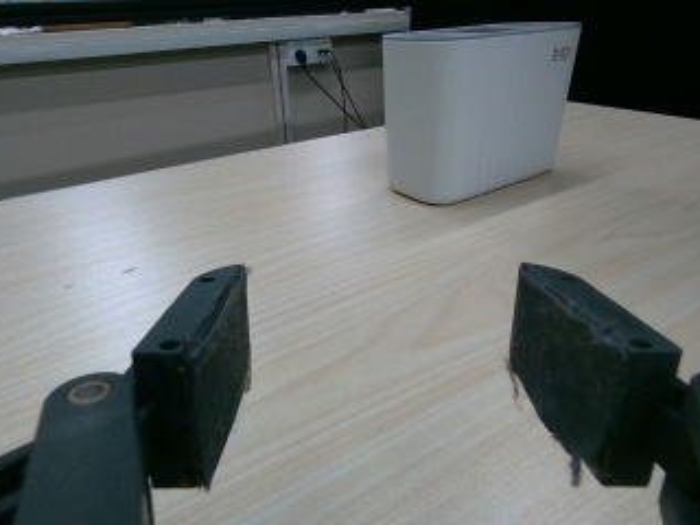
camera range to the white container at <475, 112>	31.5 centimetres
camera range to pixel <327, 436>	16.6 centimetres
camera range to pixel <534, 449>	15.9 centimetres
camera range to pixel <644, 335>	7.1 centimetres
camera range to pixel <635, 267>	25.9 centimetres
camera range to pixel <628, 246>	28.1 centimetres
